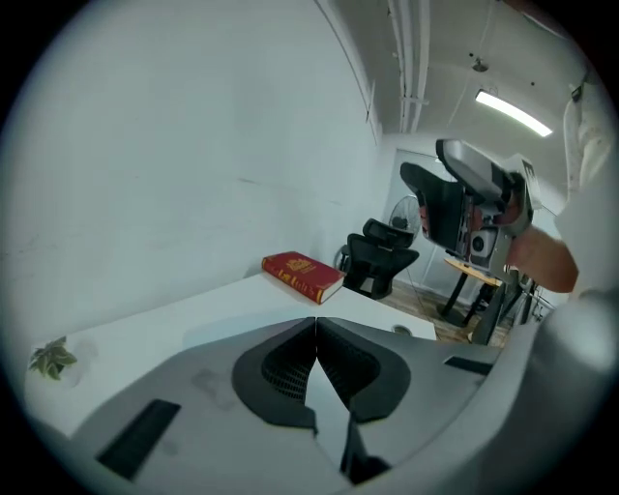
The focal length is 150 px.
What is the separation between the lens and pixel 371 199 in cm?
255.0

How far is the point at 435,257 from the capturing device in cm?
213.8

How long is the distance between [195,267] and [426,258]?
3075mm

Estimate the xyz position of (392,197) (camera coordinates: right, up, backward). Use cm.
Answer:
(151.1, 89.7, -244.9)

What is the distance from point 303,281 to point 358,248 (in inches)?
29.00

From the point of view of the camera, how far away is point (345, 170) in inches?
43.66

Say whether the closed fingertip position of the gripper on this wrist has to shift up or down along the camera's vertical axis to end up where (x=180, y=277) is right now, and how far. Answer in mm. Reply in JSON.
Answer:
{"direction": "down", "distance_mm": 33}

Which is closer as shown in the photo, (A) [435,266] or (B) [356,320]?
(B) [356,320]

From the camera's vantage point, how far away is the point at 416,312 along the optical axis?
5.436 feet

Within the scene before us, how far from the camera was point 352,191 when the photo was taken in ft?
4.667

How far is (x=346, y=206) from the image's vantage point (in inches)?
54.41

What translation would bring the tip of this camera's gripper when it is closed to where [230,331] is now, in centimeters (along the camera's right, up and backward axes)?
(-17.6, -12.6, -14.8)

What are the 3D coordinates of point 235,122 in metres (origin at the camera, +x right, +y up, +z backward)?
(-0.211, 0.345, -0.307)

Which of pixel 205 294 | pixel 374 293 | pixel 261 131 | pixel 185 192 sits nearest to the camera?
pixel 185 192

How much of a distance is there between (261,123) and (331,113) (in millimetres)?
553

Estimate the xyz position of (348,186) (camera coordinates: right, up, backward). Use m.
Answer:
(0.348, 0.554, -1.277)

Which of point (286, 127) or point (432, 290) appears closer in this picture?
point (286, 127)

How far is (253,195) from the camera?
460mm

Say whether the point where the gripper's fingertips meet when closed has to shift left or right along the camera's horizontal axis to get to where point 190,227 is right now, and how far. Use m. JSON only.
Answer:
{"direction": "left", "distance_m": 0.316}

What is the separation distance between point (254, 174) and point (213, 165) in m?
0.145

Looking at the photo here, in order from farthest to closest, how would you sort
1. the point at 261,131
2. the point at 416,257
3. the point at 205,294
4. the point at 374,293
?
the point at 374,293 > the point at 416,257 > the point at 261,131 > the point at 205,294

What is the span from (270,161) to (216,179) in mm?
215

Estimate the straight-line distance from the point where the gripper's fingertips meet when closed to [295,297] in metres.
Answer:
0.330

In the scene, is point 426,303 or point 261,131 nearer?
point 261,131

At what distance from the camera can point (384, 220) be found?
2.592 metres

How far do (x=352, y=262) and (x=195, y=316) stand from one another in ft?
3.651

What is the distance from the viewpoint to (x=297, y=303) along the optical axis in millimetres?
397
